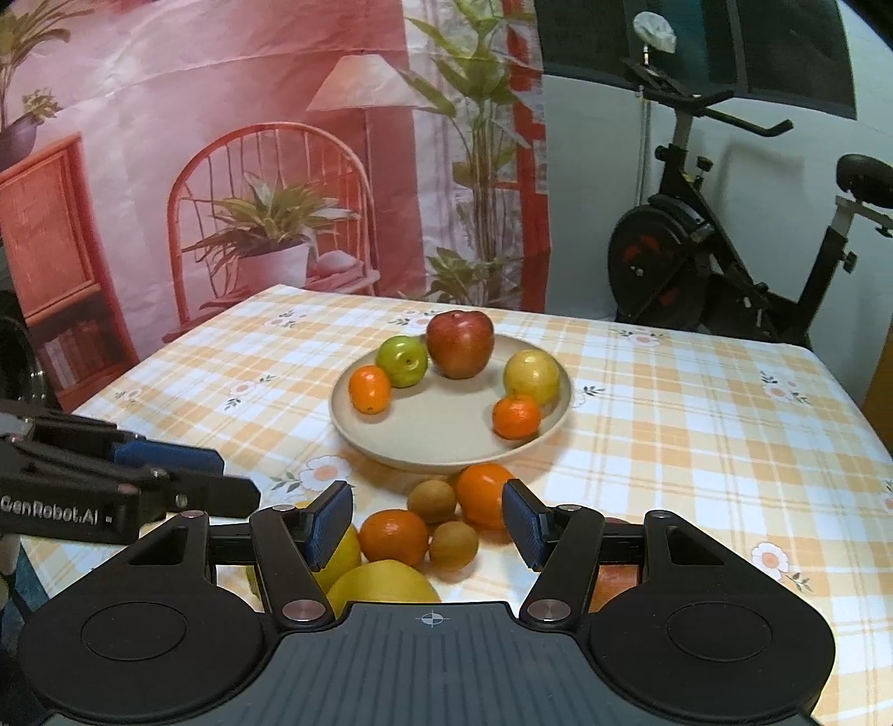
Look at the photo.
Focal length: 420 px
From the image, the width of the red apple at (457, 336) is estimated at 2.3 in.
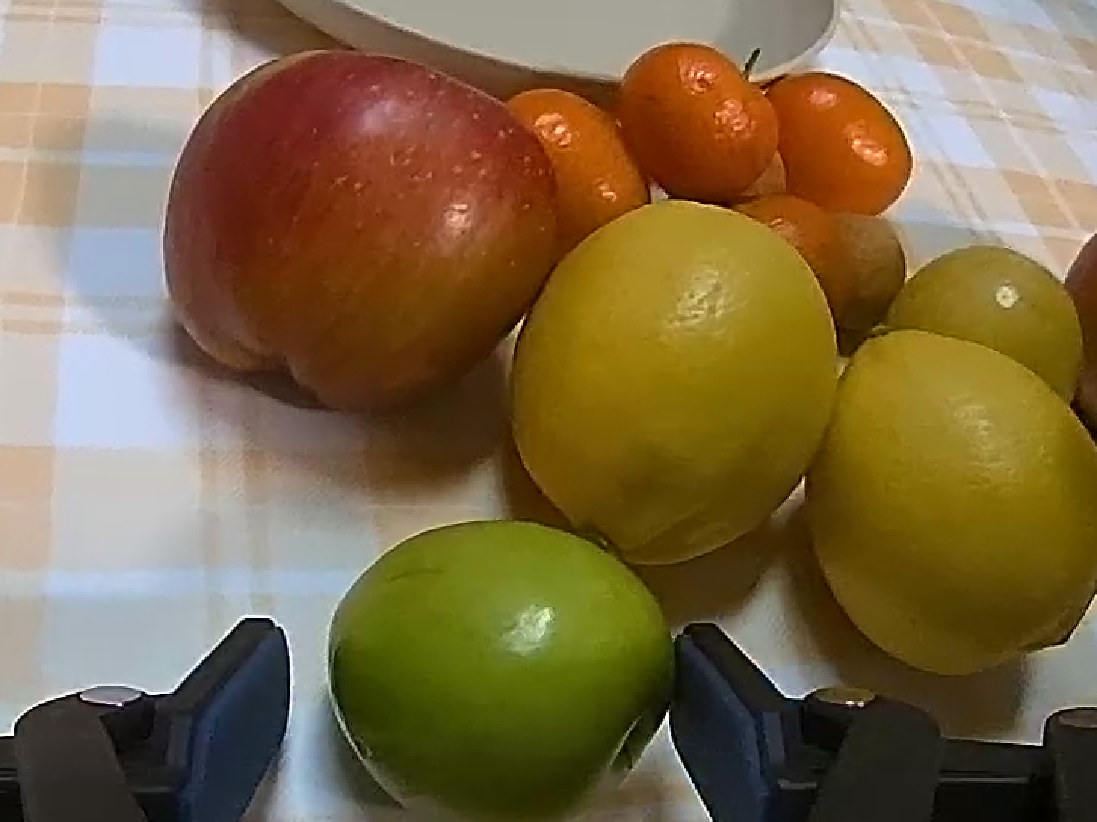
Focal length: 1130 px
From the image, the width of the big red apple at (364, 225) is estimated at 2.5 in.
